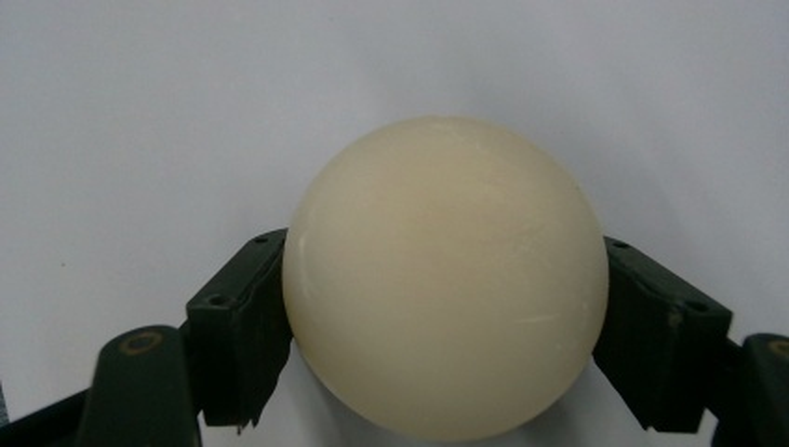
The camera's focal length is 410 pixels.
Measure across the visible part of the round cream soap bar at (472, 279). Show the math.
Physical size ≈ 5.9 cm
Opposite edges: (283, 279), (607, 279)
Apparent size = 607 - 283 = 324 px
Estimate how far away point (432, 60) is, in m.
0.126
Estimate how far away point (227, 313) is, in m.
0.062
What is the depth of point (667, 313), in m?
0.066
